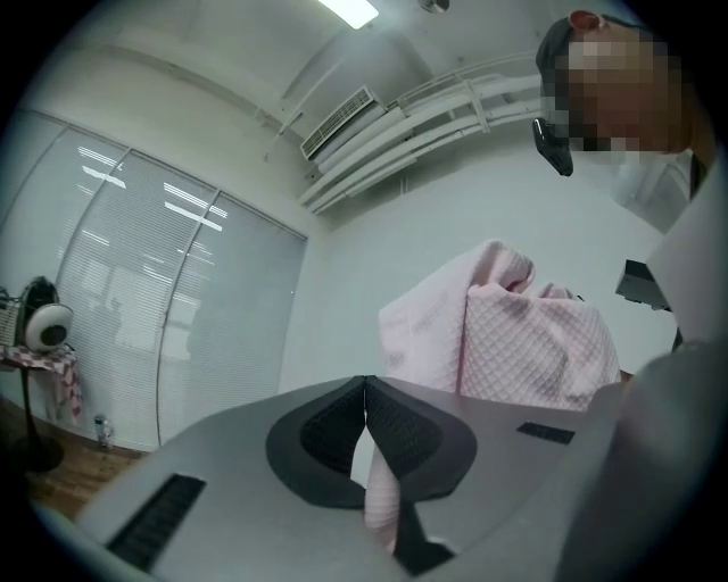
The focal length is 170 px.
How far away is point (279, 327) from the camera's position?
1.570m

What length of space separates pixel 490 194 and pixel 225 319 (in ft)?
7.576

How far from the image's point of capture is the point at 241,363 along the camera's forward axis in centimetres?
125.5

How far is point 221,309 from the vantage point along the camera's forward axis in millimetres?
1192

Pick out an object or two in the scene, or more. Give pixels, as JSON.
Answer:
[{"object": "garment", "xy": [535, 340]}]

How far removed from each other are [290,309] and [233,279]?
624 mm

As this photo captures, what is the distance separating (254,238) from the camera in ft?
4.794

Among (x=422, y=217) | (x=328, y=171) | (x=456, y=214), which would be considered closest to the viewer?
(x=456, y=214)

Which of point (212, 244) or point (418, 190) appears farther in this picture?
point (418, 190)

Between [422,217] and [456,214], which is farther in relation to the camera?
[422,217]

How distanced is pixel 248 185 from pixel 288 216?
54.1 centimetres

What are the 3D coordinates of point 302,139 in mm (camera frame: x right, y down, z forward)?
(-844, -2147, 1852)

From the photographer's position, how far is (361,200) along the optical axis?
2.050 m

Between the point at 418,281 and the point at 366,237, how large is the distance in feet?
2.648

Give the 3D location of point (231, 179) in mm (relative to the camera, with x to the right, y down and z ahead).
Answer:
(-1294, -1123, 1266)

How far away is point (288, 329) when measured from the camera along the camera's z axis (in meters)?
1.632

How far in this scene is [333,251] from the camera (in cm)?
204.0

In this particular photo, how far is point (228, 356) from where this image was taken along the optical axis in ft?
3.869
